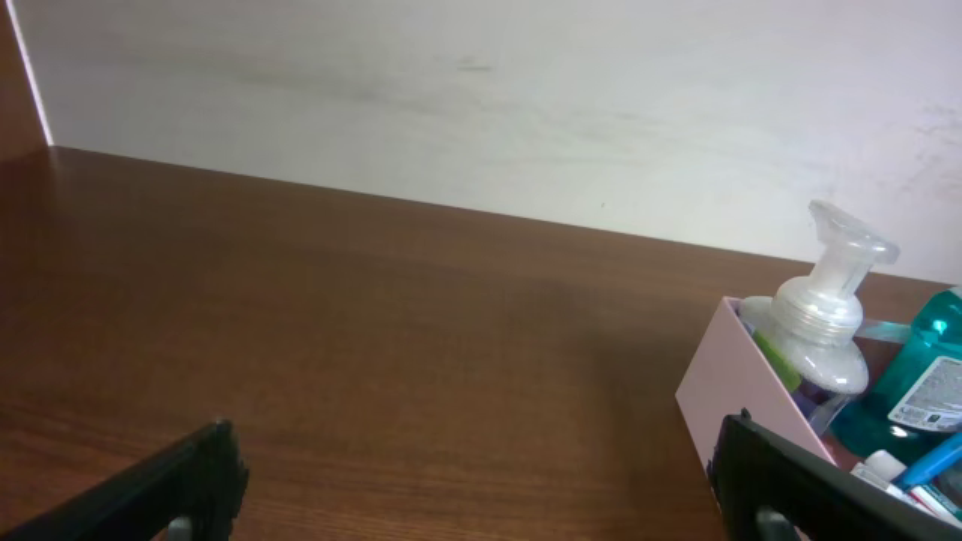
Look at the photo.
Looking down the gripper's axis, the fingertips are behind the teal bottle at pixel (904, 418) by 17 cm.
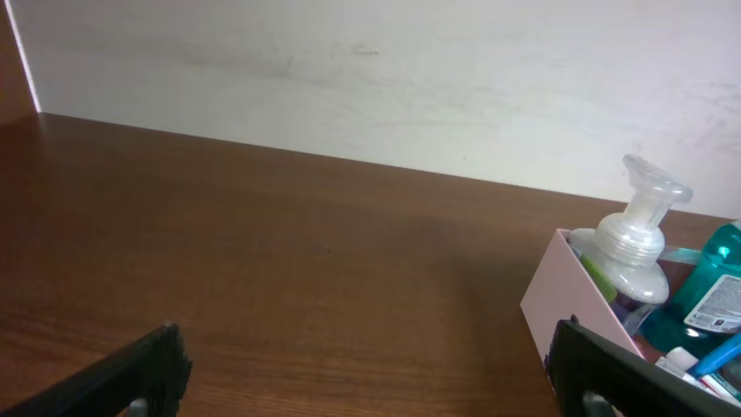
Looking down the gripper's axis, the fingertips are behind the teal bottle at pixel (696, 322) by 17 cm.
